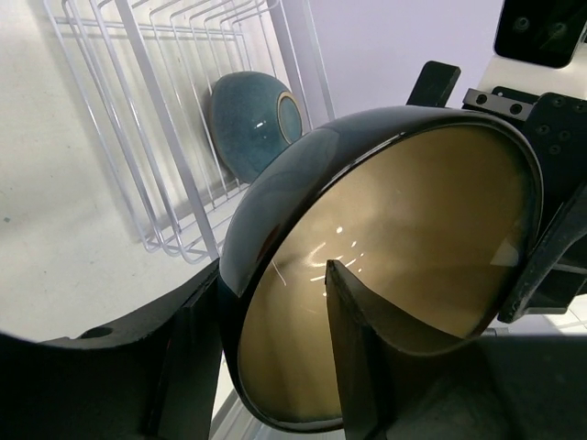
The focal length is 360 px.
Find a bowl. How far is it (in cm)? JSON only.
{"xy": [255, 119], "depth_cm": 40.0}
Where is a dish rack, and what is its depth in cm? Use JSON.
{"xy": [148, 60], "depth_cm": 22.3}
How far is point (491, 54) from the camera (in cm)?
54.2
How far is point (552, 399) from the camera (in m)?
0.03
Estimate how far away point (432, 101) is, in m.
0.21
